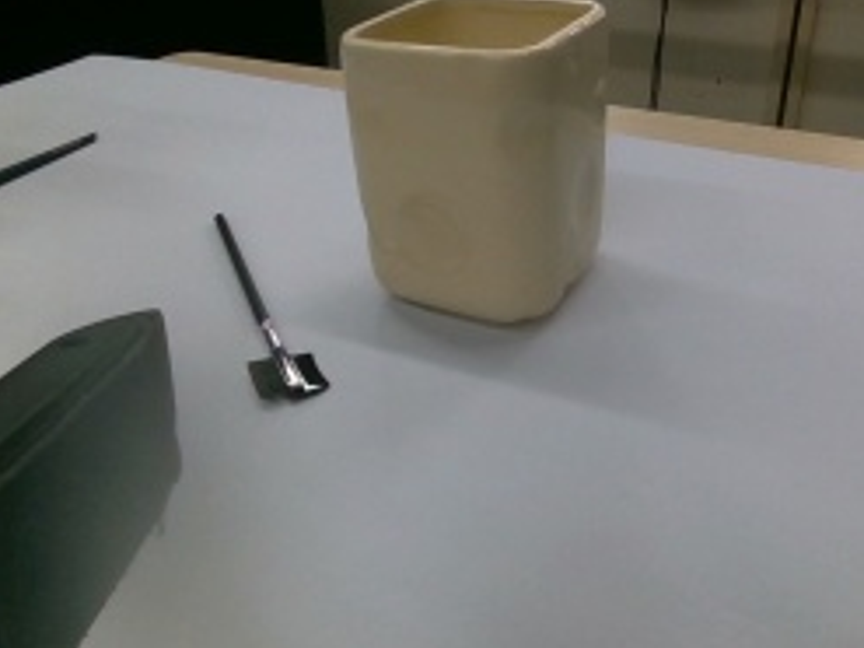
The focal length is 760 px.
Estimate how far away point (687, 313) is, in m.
0.302
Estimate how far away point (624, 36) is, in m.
1.507
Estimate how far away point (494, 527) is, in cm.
21.8
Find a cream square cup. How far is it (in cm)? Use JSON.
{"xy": [473, 68], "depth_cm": 24.2}
